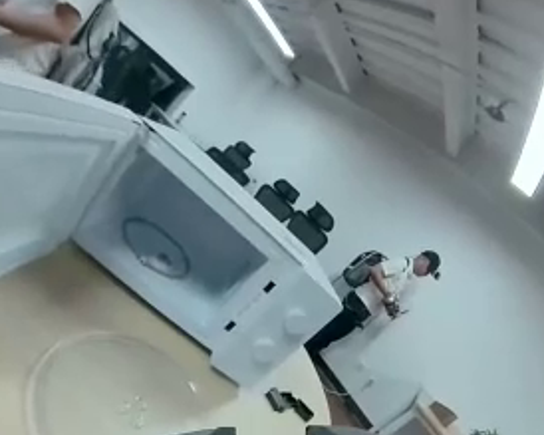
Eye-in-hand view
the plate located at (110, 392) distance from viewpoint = 1.0 feet.
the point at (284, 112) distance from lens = 14.3 feet.
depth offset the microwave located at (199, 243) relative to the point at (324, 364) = -6.8 feet.
